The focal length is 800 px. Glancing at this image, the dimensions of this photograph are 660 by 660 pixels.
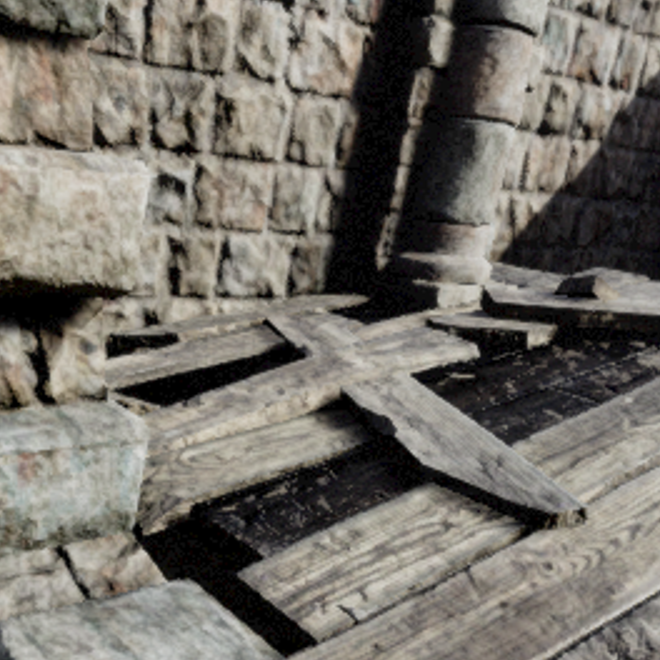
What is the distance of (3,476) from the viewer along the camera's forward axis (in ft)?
8.80

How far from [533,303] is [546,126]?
9.63 ft

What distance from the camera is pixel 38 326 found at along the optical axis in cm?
315

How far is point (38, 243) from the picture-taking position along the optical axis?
2852mm

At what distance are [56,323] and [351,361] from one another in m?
2.05

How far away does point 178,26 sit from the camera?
214 inches

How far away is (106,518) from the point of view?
3043 millimetres

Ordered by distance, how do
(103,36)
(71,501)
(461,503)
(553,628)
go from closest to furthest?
(553,628), (71,501), (461,503), (103,36)

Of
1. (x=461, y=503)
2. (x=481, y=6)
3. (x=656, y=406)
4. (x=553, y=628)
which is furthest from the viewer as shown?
(x=481, y=6)

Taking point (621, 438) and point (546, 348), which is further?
point (546, 348)

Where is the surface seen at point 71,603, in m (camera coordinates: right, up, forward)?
(-0.93, -0.97, 2.64)

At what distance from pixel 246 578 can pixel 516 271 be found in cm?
557

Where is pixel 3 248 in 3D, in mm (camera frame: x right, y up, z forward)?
(-1139, 276, 2762)

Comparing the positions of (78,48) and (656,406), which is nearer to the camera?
(78,48)

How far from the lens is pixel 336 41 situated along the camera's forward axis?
20.7ft

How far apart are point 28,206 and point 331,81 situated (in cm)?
392

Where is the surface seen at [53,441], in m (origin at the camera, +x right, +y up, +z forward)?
(-1.03, -0.41, 2.84)

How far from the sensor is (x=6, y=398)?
2972 mm

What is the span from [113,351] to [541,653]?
3.83 metres

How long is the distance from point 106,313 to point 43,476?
109 inches

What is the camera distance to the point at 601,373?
520cm

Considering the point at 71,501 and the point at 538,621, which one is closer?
the point at 538,621

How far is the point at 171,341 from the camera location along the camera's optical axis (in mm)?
5541
